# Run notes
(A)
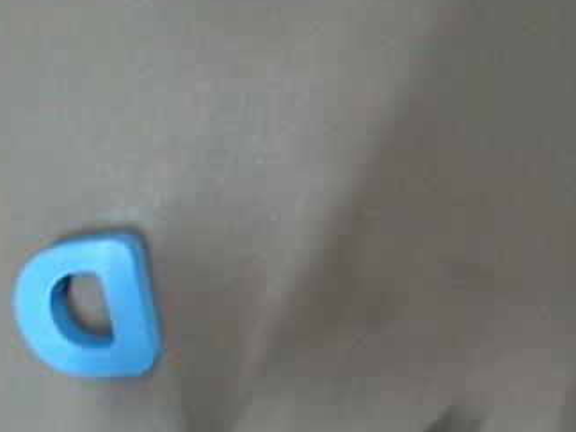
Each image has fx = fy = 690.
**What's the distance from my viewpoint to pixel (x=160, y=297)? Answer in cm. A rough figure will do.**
16

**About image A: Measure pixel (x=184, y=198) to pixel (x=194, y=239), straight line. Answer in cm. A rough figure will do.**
1

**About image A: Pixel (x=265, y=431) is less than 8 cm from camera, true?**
Nope

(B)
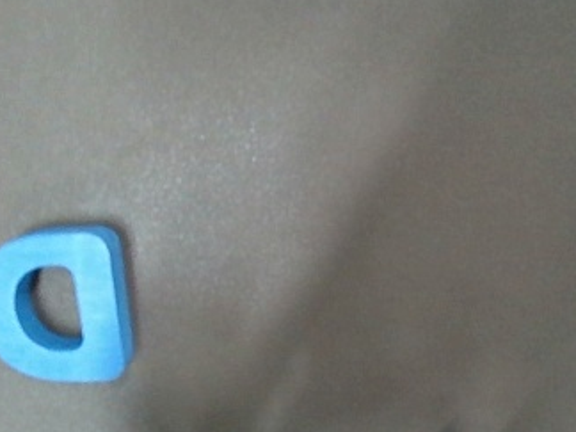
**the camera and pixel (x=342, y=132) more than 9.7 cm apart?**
Yep

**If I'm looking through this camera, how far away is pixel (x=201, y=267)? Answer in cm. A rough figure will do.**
15

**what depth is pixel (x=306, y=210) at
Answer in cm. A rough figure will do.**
14

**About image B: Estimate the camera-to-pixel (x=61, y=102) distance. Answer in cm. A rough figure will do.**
14

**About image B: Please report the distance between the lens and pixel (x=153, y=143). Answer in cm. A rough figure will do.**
14

